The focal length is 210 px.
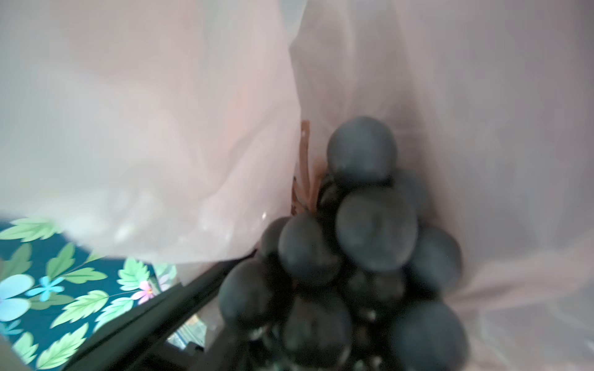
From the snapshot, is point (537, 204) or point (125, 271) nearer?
point (537, 204)

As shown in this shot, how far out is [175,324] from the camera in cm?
8.0

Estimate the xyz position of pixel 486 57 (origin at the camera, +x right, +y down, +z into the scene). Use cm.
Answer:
(4.2, -2.7, 4.9)

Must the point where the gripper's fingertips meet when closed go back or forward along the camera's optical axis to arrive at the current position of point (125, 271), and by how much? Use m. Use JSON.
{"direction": "forward", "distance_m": 0.337}

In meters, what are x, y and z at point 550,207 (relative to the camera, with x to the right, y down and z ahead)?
(0.058, 0.007, 0.050)

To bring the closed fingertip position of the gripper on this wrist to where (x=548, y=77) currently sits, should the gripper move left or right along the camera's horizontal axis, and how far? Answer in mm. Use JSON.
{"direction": "right", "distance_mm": 52}

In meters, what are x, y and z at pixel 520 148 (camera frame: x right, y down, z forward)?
(0.051, -0.007, 0.050)

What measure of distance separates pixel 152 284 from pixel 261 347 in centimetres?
56.0

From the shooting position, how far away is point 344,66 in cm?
6.8

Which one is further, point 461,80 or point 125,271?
point 125,271

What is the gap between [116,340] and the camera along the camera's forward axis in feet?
0.25

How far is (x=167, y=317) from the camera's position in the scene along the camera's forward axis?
79 mm

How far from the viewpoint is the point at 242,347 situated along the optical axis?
6.3cm

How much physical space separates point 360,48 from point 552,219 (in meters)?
0.07

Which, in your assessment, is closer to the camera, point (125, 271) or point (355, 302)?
point (355, 302)

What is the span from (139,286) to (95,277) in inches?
3.24

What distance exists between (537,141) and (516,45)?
0.069 feet

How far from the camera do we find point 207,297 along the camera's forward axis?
0.285 feet

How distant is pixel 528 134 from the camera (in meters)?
0.05

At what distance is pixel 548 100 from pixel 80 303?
0.64 meters

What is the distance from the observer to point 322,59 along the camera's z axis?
70 millimetres

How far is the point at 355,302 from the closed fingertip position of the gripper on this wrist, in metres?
0.05

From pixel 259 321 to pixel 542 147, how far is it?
3.07 inches

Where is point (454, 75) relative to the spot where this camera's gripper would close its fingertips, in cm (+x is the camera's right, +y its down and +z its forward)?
(3.8, -7.6, -4.0)

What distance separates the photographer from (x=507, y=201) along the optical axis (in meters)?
0.05
